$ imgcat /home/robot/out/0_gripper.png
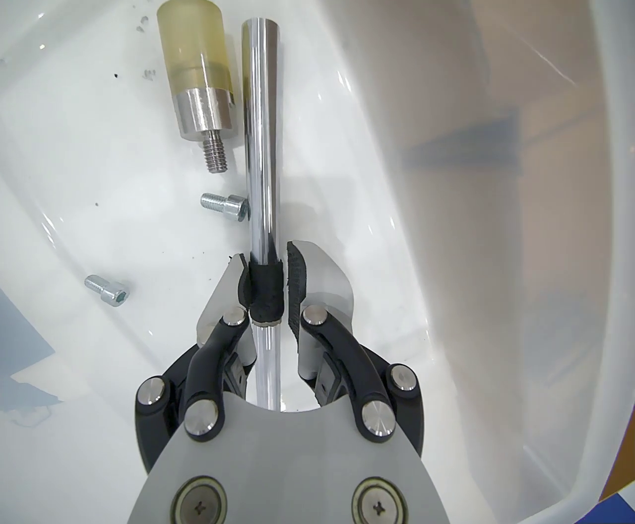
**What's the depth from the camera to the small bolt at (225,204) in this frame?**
11.9 cm

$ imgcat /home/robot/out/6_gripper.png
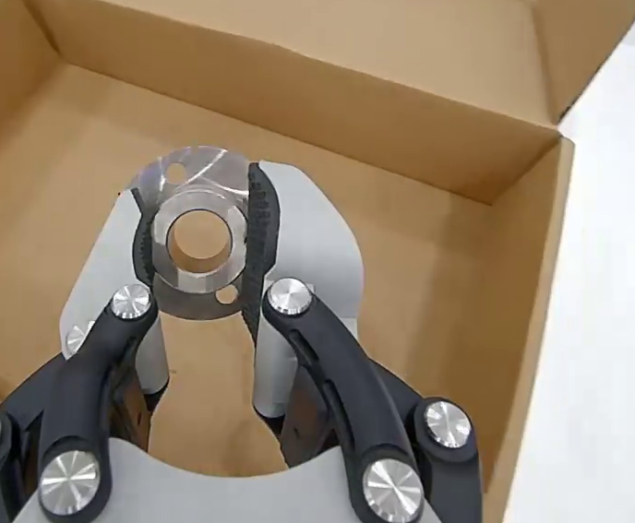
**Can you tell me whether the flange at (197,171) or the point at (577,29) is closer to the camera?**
The flange at (197,171)

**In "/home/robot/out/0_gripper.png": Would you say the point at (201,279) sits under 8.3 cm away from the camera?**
No

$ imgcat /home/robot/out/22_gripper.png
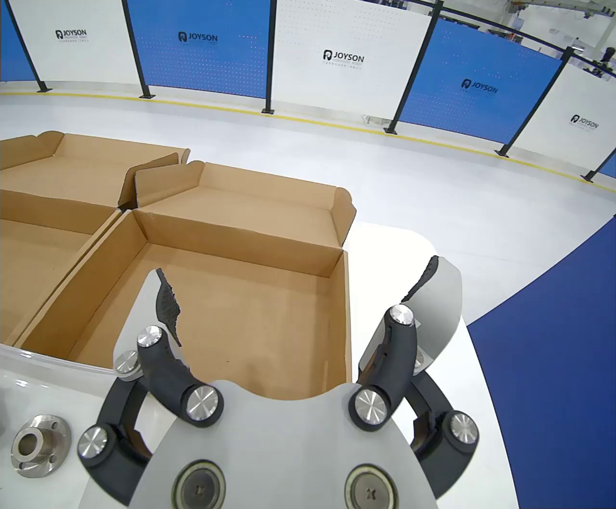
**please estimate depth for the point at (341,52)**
219.8 cm

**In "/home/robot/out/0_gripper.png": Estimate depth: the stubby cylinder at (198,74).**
8.8 cm

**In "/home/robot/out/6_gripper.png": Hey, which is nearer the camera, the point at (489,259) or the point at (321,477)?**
The point at (321,477)

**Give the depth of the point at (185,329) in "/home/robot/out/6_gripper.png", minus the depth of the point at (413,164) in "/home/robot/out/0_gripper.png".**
12.5 cm

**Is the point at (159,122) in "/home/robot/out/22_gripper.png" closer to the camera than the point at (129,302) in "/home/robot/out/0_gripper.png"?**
No

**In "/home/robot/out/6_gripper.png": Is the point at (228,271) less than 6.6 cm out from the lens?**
No

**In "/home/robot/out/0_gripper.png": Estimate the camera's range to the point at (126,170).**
11.6 cm

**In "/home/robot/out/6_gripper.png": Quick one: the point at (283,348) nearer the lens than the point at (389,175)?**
Yes

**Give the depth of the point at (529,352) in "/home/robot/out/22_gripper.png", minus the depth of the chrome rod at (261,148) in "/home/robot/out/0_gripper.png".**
41.5 cm

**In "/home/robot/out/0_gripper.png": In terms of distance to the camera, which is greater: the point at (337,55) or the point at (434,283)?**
The point at (434,283)

